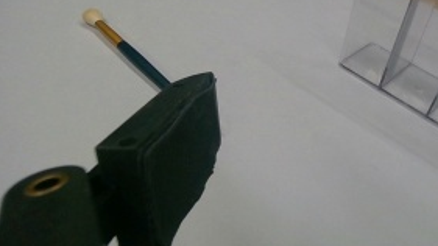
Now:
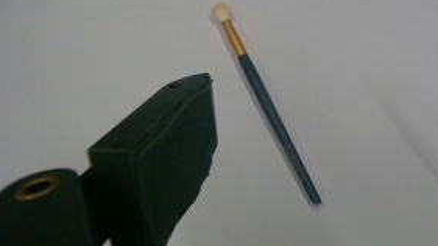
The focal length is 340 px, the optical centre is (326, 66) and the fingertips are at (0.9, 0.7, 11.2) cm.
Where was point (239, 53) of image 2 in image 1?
[117, 42]
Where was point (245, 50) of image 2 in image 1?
[123, 38]
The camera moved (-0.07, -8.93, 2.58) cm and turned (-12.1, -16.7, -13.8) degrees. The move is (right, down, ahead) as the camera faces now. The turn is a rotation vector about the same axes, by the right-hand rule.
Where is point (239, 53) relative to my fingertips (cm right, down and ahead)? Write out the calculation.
Match in image 1: (117, 42)
Lens distortion: small
Corrected for the turn = (117, 42) rotated by (12.1, 16.7, 13.8) degrees = (247, -60)
Parallax in y = -60 - 53 = -113 px
Pixels from centre = -60 - 66 = -126 px
Depth = (focal length × move down - pixels from centre × move ahead) / parallax = (340 × (-8.93) - (-126) × 2.58) / (-113) = (-3036.2 - (-325.08)) / (-113) = -2711.12 / (-113) = 24.0 cm
Right of the camera = (x - centre x) × depth / focal length = (239 - 326) × 24.0 / 340 = -6.1 cm
Down from the camera = (y - centre y) × depth / focal length = (53 - 66) × 24.0 / 340 = -0.9 cm
From the fingertips = (right, down, depth) - fingertips = (-6.1, -0.9, 24.0) - (0.9, 0.7, 11.2) = (-7.0, -1.6, 12.8) cm
Between the fingers? no
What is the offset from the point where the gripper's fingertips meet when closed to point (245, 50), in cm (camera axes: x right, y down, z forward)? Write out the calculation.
Match in image 1: (123, 38)
Lens distortion: small
Corrected for the turn = (123, 38) rotated by (12.1, 16.7, 13.8) degrees = (253, -63)
Parallax in y = -63 - 50 = -113 px
Pixels from centre = -63 - 66 = -129 px
Depth = (focal length × move down - pixels from centre × move ahead) / parallax = (340 × (-8.93) - (-129) × 2.58) / (-113) = (-3036.2 - (-332.82)) / (-113) = -2703.38 / (-113) = 23.9 cm
Right of the camera = (x - centre x) × depth / focal length = (245 - 326) × 23.9 / 340 = -5.7 cm
Down from the camera = (y - centre y) × depth / focal length = (50 - 66) × 23.9 / 340 = -1.1 cm
From the fingertips = (right, down, depth) - fingertips = (-5.7, -1.1, 23.9) - (0.9, 0.7, 11.2) = (-6.6, -1.8, 12.7) cm
Between the fingers? no
